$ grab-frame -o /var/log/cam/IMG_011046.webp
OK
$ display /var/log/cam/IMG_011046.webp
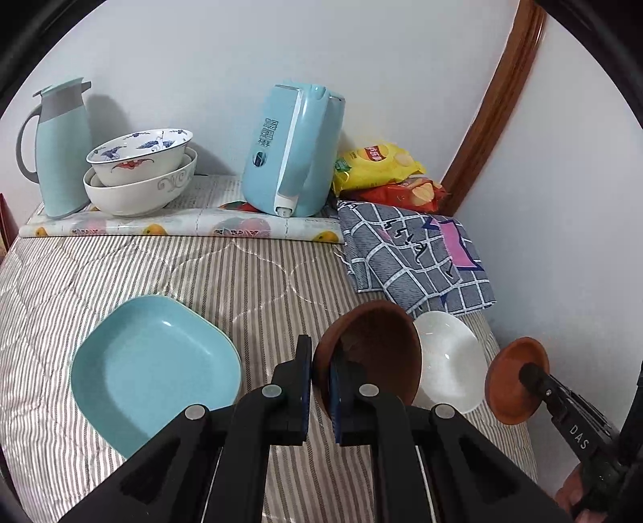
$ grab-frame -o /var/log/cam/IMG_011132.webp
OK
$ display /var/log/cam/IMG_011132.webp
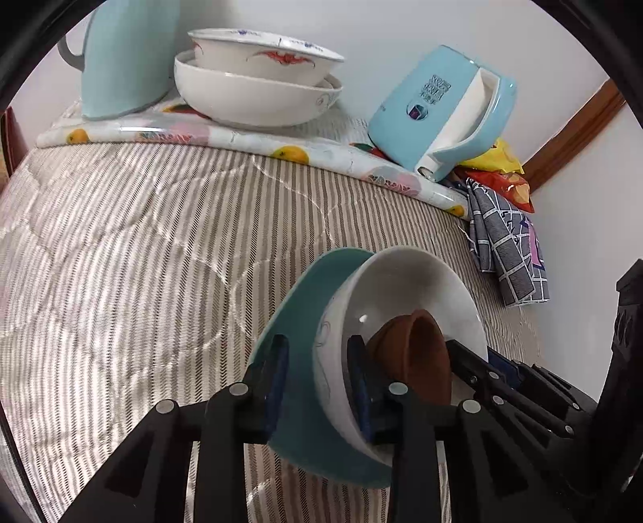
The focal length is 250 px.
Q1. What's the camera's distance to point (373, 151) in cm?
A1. 31.3

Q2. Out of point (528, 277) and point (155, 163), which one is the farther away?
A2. point (528, 277)

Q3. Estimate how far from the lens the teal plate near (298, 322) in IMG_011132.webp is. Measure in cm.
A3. 12.9

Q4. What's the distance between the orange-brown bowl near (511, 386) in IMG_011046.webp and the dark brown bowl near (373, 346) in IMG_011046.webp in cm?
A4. 12.6

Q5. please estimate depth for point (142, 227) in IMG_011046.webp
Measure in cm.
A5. 27.0

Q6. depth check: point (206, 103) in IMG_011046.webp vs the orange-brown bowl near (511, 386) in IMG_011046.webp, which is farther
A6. point (206, 103) in IMG_011046.webp

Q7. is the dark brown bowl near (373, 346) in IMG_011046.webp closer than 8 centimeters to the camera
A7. no

